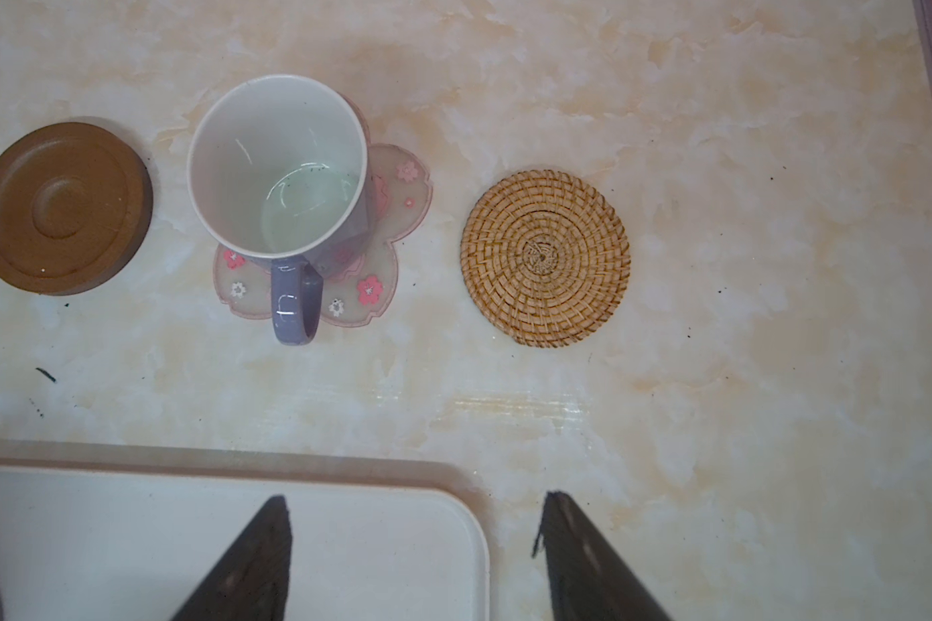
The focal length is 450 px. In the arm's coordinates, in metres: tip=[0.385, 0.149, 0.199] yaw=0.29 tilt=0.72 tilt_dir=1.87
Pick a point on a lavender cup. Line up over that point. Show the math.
Lavender cup: at (277, 172)
Where the gripper would land: (414, 441)
Offset right in the picture ≈ -0.091 m
Offset up in the picture ≈ 0.156 m
Picture right, in the arm's axes = (cos(yaw), sin(yaw)) = (cos(0.29), sin(0.29)) = (0.958, 0.286)
Picture up, in the arm's axes = (-sin(yaw), cos(yaw)) = (-0.286, 0.958)
Move = offset right × picture right + offset up × picture up = -0.091 × (0.958, 0.286) + 0.156 × (-0.286, 0.958) = (-0.132, 0.123) m
Target = tip + move = (0.385, 0.149) + (-0.132, 0.123) = (0.253, 0.272) m
Distance to move = √((-0.132)² + 0.123²) = 0.180 m
Lined up before the move (within 0.02 m)? 0.180 ≥ 0.02, so no
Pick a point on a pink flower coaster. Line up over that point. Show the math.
Pink flower coaster: at (397, 205)
Where the gripper would land: (414, 441)
Offset right in the picture ≈ -0.012 m
Offset up in the picture ≈ 0.140 m
Picture right, in the arm's axes = (cos(yaw), sin(yaw)) = (cos(0.29), sin(0.29)) = (0.958, 0.286)
Picture up, in the arm's axes = (-sin(yaw), cos(yaw)) = (-0.286, 0.958)
Move = offset right × picture right + offset up × picture up = -0.012 × (0.958, 0.286) + 0.140 × (-0.286, 0.958) = (-0.052, 0.131) m
Target = tip + move = (0.385, 0.149) + (-0.052, 0.131) = (0.333, 0.280) m
Distance to move = √((-0.052)² + 0.131²) = 0.141 m
Lined up before the move (within 0.02 m)? 0.141 ≥ 0.02, so no
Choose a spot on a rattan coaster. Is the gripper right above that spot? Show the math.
Rattan coaster: at (545, 256)
Where the gripper would land: (414, 441)
Offset right in the picture ≈ 0.085 m
Offset up in the picture ≈ 0.108 m
Picture right, in the arm's axes = (cos(yaw), sin(yaw)) = (cos(0.29), sin(0.29)) = (0.958, 0.286)
Picture up, in the arm's axes = (-sin(yaw), cos(yaw)) = (-0.286, 0.958)
Move = offset right × picture right + offset up × picture up = 0.085 × (0.958, 0.286) + 0.108 × (-0.286, 0.958) = (0.051, 0.128) m
Target = tip + move = (0.385, 0.149) + (0.051, 0.128) = (0.436, 0.277) m
Distance to move = √(0.051² + 0.128²) = 0.138 m
Lined up (within 0.02 m)? 0.138 ≥ 0.02, so no
